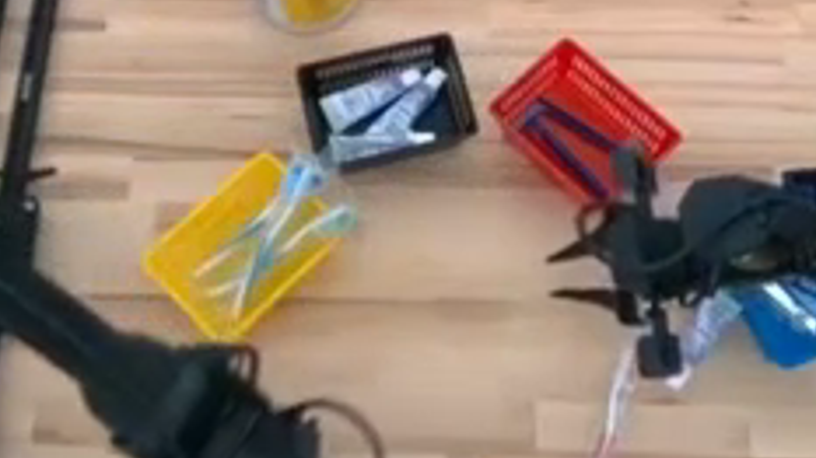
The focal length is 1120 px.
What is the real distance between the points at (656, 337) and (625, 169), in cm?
13.3
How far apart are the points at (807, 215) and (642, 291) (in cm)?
13.0
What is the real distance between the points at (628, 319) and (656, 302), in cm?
7.5
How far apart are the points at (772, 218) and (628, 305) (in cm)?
16.4
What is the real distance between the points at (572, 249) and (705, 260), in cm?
12.0
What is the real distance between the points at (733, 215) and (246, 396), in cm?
35.0
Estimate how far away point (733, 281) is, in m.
0.849
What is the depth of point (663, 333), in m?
0.859
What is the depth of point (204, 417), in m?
0.698
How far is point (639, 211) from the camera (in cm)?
90.5
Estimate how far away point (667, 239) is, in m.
0.841
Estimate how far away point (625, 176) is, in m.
0.890
